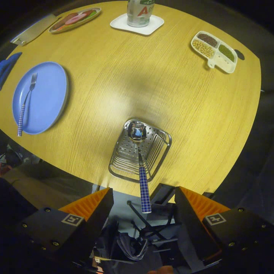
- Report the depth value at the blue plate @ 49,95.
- ~241 mm.
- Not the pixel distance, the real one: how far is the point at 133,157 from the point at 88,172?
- ~127 mm.
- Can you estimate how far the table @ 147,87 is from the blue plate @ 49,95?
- ~243 mm.
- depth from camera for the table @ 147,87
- ~259 mm.
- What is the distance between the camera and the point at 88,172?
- ~288 mm.
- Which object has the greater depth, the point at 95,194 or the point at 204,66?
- The point at 204,66.
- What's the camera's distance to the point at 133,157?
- ~279 mm.
